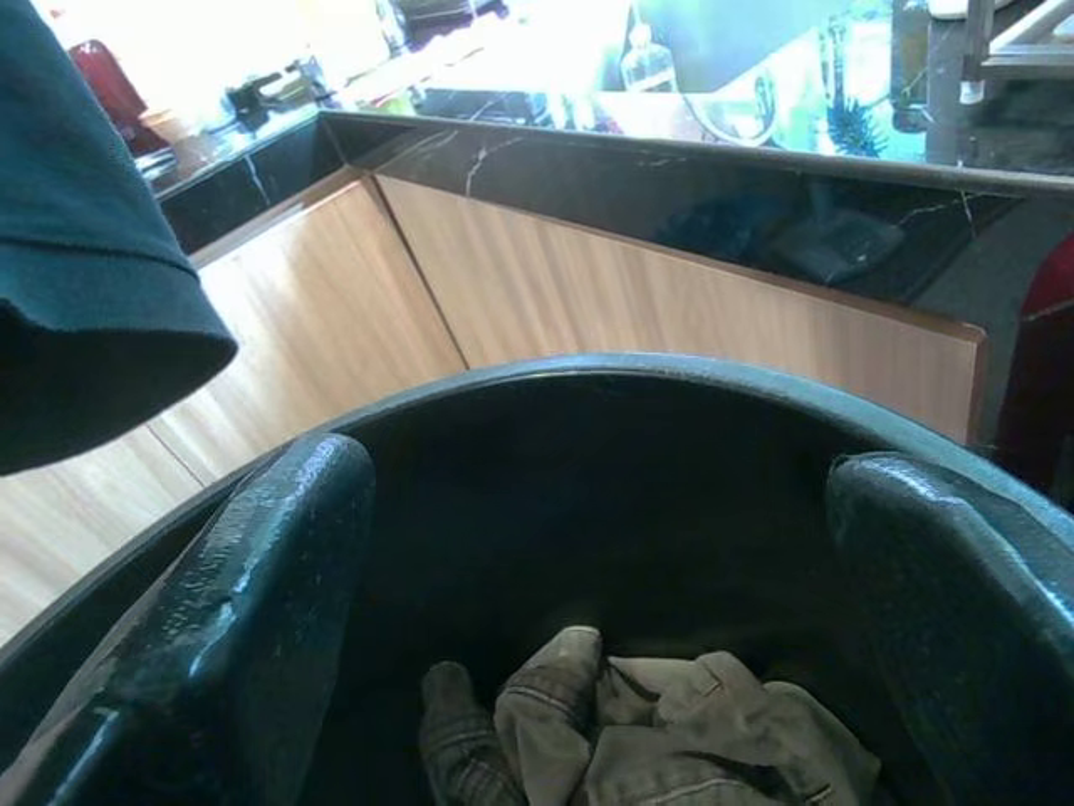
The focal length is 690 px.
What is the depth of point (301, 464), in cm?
8.5
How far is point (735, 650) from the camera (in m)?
0.26
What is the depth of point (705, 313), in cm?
62.8
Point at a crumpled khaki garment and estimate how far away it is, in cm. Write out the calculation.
Position in the image: (673, 722)
Opposite edges: (423, 716), (834, 716)
Span in the image = 834 - 423 = 411 px
Actual span ≈ 15.8 cm
Distance from the camera = focal length · actual span / span in the image = 690 · 15.8 / 411 = 26.5 cm
